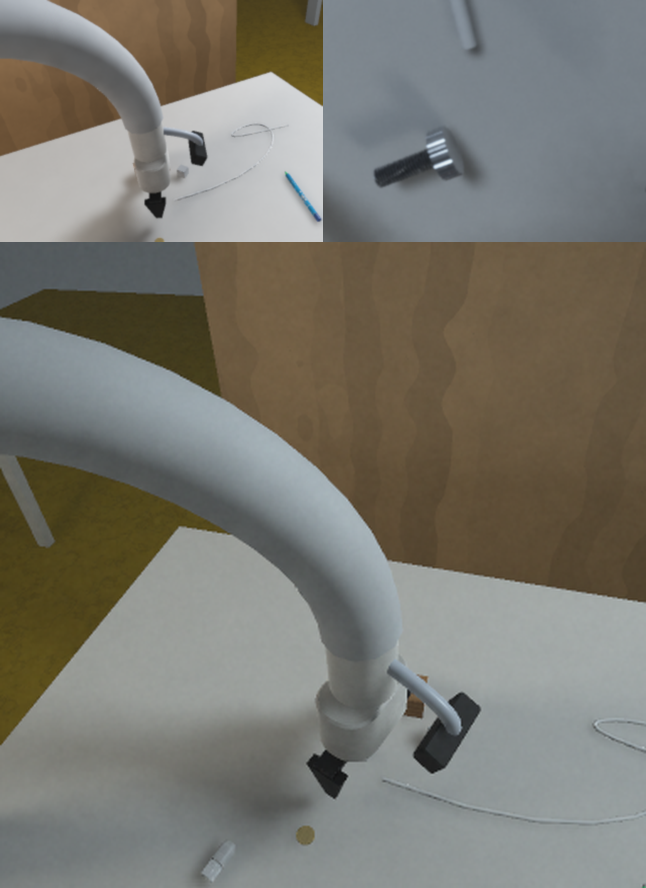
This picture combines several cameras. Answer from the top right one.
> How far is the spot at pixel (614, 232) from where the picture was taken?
approx. 6.6 inches
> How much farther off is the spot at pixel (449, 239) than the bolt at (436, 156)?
approx. 1.3 inches
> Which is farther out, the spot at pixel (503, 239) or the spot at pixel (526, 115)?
the spot at pixel (503, 239)
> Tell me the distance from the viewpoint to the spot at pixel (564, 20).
approx. 5.0 inches
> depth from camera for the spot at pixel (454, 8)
approx. 4.6 inches
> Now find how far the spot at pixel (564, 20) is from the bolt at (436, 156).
approx. 1.9 inches
